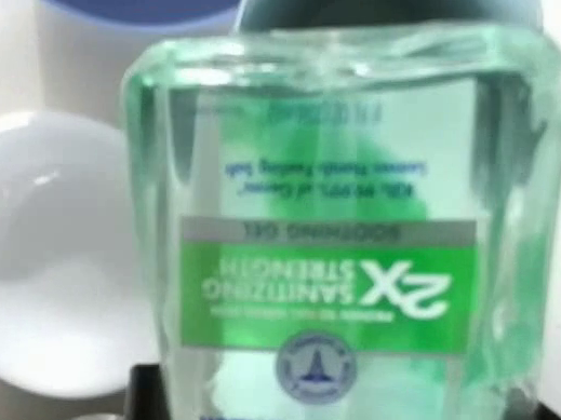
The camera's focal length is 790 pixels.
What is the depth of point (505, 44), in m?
0.130
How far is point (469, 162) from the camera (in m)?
0.129
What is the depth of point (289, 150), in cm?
12.9
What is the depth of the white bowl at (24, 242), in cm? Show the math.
Physical span ≈ 13.7 cm
Edge pixels: (9, 115), (52, 397)
Span in the image = √((52 − 9)² + (397 − 115)²) = 285 px
Depth = focal length × physical span / span in the image = 790 × 13.7 / 285 = 38.0 cm
